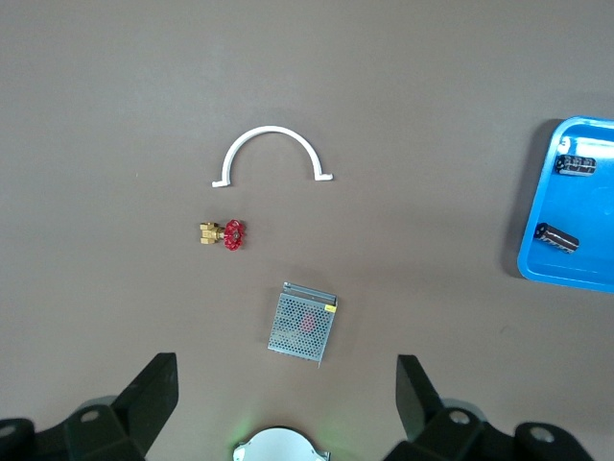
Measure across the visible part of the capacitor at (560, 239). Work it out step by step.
Physical size ≈ 6.8 cm
Opposite edges: (537, 228), (576, 247)
Size in the image = √((576 − 537)² + (247 − 228)²) = 43 px
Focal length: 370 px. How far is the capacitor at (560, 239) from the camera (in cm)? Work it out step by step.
Distance from the camera = focal length × physical size / size in the image = 370 × 6.8 / 43 = 58.5 cm
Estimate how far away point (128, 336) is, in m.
0.72
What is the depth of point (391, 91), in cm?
59.3
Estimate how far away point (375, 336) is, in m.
0.68
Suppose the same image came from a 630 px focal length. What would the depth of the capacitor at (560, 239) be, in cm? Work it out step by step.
Distance from the camera = focal length × physical size / size in the image = 630 × 6.8 / 43 = 99.6 cm
